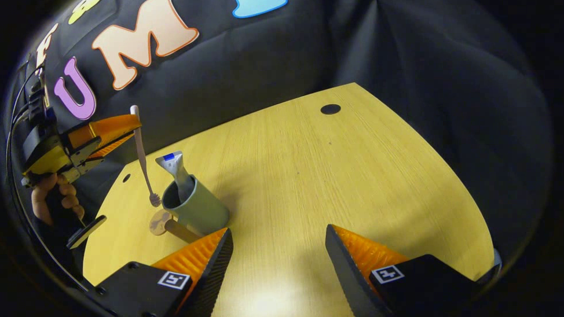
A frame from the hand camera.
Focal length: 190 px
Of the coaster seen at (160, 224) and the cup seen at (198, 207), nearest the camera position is the cup.
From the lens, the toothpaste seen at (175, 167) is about 9 inches away.
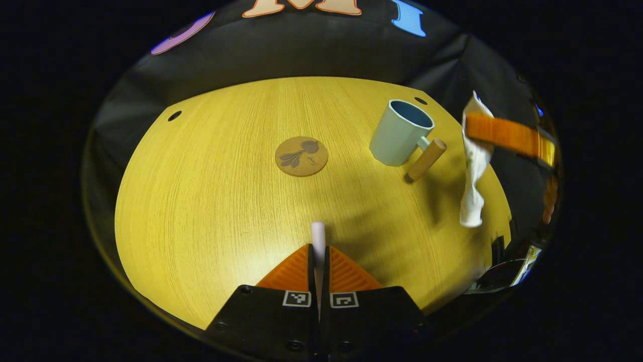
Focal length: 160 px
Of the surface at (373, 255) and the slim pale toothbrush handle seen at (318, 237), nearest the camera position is the slim pale toothbrush handle seen at (318, 237).
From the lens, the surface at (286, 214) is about 8 inches away.
